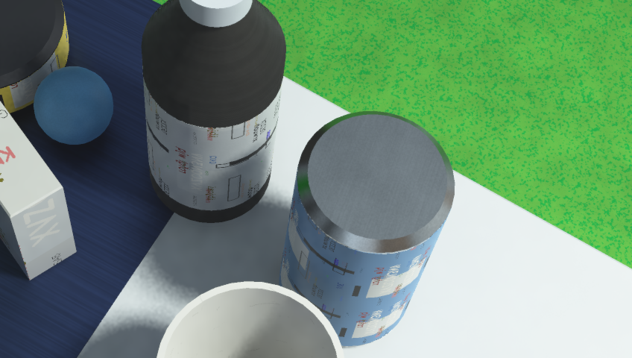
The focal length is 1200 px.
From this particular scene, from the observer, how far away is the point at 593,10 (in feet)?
5.453

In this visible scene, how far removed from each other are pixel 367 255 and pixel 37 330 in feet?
0.603

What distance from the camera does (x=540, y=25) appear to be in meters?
1.642

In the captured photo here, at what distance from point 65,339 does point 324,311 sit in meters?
0.128

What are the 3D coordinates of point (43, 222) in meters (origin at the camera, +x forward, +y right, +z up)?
(0.547, -0.124, -0.020)

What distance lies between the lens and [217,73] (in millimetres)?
500

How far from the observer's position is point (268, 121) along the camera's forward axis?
0.545m

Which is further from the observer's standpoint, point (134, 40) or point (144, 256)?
point (134, 40)

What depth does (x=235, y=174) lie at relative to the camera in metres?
0.568

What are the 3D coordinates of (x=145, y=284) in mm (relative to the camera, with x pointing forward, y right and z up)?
(593, -84, -52)

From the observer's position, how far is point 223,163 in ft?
1.819

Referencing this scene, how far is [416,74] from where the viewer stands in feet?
5.207

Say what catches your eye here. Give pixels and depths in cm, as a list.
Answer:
- ball (73, 105): 59.2 cm

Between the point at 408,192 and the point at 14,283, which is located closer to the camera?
the point at 408,192

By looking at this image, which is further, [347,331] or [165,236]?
[165,236]

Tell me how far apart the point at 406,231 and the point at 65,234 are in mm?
179

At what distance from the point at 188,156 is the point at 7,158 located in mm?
81

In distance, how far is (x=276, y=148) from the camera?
63.5 cm
